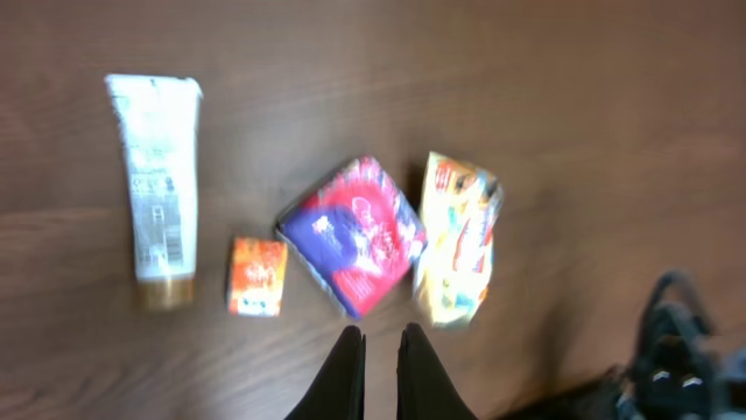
Operator: Which object is smaller, the small orange tissue packet or the yellow snack bag near (462, 190), in terms of real physical size?
Robot: small orange tissue packet
Operator: Which way should someone move the small orange tissue packet so it appears centred left-to-right in the photo, with the camera unchanged?
Robot: right
Operator: Which way across the photo must the yellow snack bag near (462, 190) be dragged so that it reaches the small orange tissue packet? Answer right or left.
Robot: left
Operator: Which side is the white shampoo tube on compared to the yellow snack bag near (462, 190) in the image, right or left?
Robot: left
Operator: Which direction on screen, down or up, brings the white shampoo tube to the small orange tissue packet?
Robot: down
Operator: is the yellow snack bag near (462, 190) down or up from the small orange tissue packet in the frame
Robot: up
